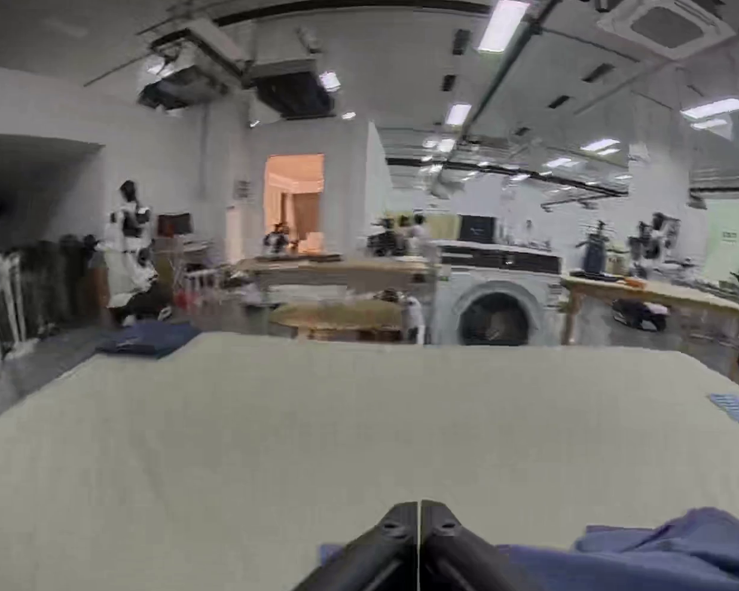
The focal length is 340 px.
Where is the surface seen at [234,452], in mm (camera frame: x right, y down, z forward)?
(-214, 229, 461)

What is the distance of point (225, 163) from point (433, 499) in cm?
650.0

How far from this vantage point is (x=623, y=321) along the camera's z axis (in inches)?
143.54

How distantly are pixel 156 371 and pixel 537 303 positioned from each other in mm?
1509

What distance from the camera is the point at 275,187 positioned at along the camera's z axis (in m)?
6.513

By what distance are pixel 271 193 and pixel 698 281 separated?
7.534 metres

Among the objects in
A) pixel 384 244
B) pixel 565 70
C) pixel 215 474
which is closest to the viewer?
pixel 215 474

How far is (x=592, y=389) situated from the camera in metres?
0.666

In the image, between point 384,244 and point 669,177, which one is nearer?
point 384,244

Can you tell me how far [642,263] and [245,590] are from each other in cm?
505.9

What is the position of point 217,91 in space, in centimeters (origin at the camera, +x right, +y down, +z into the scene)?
(-268.2, -361.0, 501.5)

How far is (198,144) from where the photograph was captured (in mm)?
5571

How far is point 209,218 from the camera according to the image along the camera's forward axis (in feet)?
18.966

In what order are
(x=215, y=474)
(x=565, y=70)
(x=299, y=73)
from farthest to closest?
(x=565, y=70) → (x=299, y=73) → (x=215, y=474)

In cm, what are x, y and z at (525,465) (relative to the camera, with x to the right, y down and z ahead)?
(23.3, 25.3, 43.0)

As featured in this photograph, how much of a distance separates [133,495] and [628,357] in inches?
50.96

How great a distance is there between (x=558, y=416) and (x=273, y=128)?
276.86 inches

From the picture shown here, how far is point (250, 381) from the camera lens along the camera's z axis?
27.94 inches

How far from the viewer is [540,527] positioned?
12.18 inches

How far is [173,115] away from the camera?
17.258 feet

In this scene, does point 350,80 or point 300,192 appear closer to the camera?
point 300,192

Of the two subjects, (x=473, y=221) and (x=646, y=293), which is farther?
(x=473, y=221)

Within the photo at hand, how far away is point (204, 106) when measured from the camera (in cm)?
542.7
